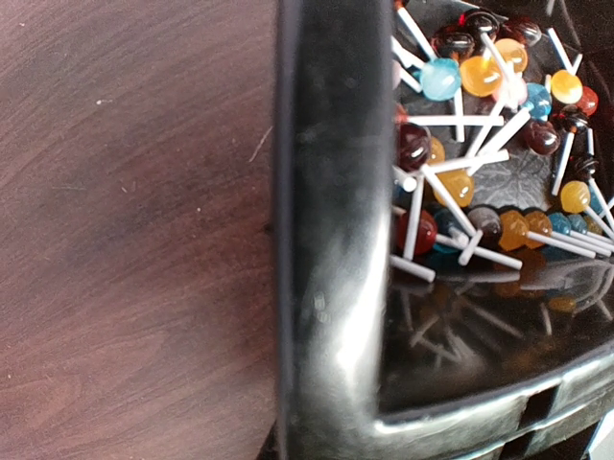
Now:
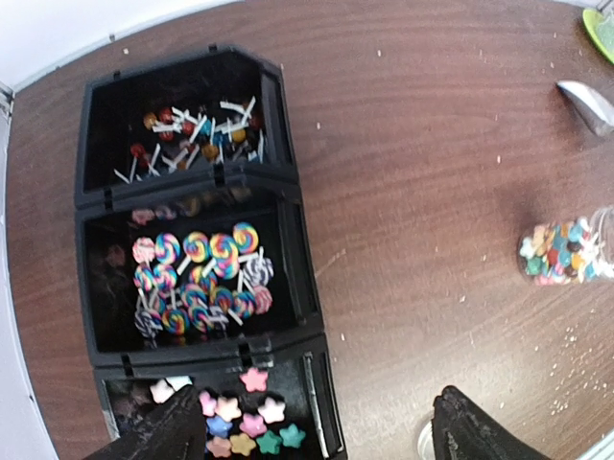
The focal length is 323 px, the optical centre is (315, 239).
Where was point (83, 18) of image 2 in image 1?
out of view
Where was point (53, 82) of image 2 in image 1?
out of view
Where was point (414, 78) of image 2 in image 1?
out of view
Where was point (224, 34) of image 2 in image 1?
out of view
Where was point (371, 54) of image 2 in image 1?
out of view
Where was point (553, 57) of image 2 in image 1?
out of view
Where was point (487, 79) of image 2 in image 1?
out of view
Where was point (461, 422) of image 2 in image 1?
on the gripper
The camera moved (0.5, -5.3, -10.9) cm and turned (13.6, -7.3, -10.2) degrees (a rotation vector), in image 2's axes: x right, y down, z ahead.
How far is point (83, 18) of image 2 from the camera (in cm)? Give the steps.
Match in image 1: out of view, so can't triangulate
Estimated depth ≈ 27.5 cm
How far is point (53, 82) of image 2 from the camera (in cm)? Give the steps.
Match in image 1: out of view, so can't triangulate
Estimated depth ≈ 30.3 cm
